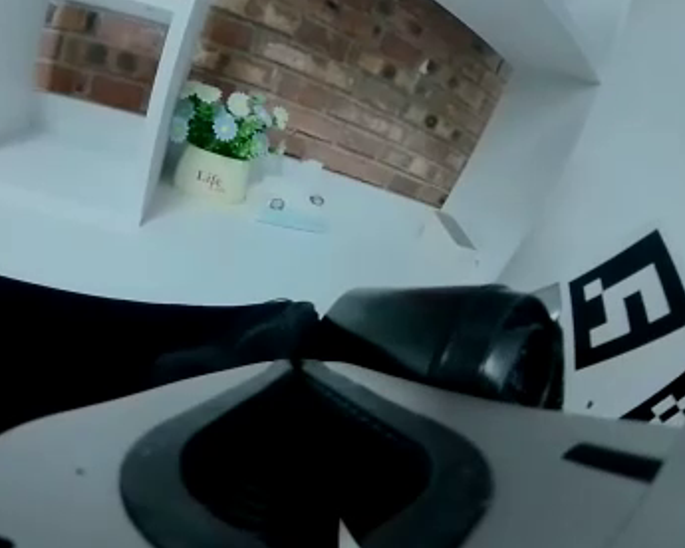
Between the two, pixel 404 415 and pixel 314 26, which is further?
pixel 314 26

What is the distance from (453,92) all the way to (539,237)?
1.363 ft

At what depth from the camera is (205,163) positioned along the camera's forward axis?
403mm

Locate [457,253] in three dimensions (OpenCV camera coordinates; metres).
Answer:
(0.257, -0.041, 0.660)

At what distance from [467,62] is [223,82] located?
61.1 cm

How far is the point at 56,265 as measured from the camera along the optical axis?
206 mm

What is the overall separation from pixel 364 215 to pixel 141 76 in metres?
0.555

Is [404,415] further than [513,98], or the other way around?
[513,98]

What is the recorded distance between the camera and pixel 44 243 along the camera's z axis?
211mm

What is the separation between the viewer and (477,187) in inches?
28.51

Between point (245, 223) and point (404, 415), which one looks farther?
point (245, 223)

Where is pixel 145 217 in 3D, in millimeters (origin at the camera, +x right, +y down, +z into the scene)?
(-250, -65, 326)

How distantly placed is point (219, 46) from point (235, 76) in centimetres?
6.7

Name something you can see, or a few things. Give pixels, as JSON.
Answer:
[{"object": "cloth", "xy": [2, 358]}]

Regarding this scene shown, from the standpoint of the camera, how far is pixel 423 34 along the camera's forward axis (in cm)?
55.1

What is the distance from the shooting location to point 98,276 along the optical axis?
0.228m

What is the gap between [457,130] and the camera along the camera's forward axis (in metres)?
0.751

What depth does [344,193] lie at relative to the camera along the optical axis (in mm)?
634
